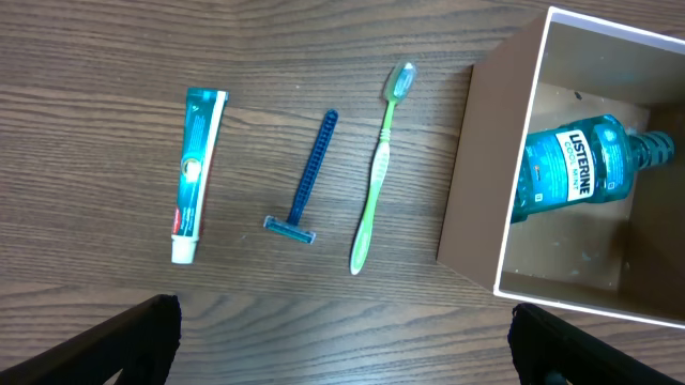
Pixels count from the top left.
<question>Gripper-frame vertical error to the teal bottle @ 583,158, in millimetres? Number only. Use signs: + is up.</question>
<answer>-27</answer>
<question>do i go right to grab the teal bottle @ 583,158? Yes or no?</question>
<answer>yes</answer>
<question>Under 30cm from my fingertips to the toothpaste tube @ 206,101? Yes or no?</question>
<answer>yes</answer>
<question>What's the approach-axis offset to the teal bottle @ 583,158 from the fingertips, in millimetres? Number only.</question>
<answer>197</answer>
